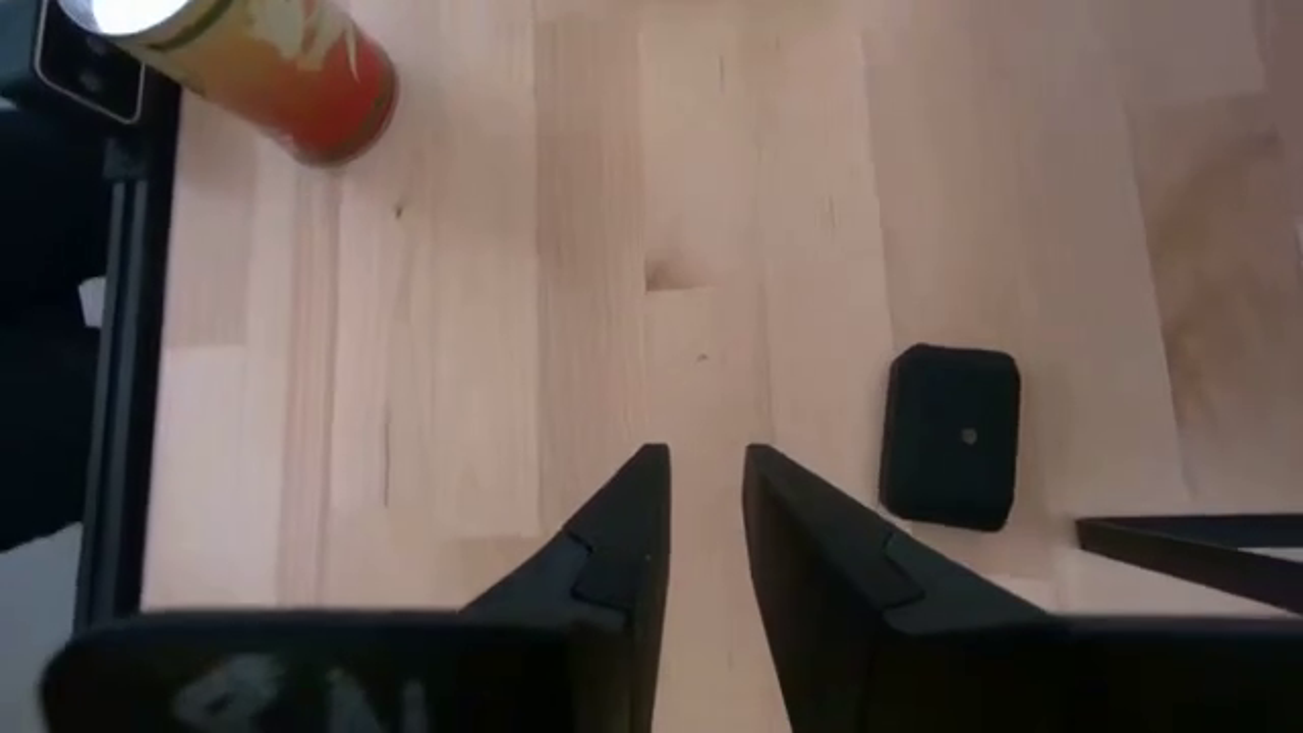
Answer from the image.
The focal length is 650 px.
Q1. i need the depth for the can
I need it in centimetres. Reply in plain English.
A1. Looking through the camera, the can is about 24.3 cm away.

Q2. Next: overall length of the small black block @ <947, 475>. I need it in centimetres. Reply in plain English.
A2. The span of the small black block @ <947, 475> along its longest direction is 6.0 cm.

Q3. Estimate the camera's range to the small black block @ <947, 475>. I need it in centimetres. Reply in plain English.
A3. The small black block @ <947, 475> is at a depth of 22.0 cm.

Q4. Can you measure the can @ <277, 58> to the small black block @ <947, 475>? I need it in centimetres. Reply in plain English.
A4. The direct distance between the can @ <277, 58> and the small black block @ <947, 475> works out to 28.6 cm.

